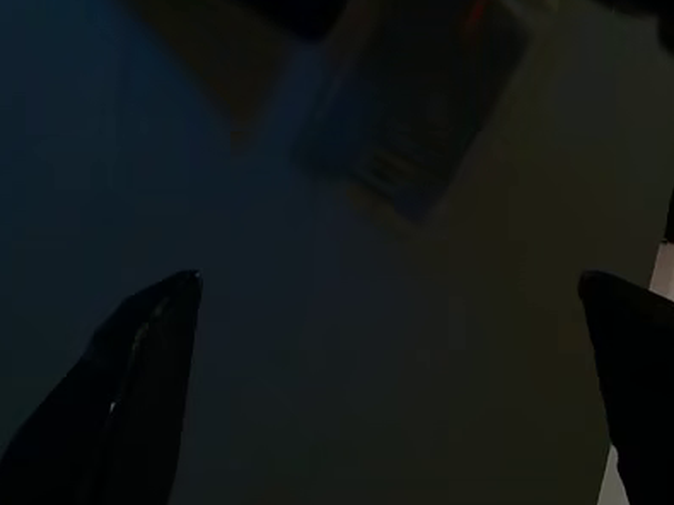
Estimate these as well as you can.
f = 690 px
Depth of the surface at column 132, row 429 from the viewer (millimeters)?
The surface at column 132, row 429 sits about 77 millimeters away.
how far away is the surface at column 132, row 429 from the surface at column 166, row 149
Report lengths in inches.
They're about 5.9 inches apart.
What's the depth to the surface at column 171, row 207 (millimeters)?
About 221 millimeters from the camera.
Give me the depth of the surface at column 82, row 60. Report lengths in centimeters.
Roughly 19.3 centimeters.
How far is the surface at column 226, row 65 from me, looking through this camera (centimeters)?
The depth is 21.3 centimeters.
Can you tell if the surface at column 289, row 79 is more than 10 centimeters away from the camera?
yes
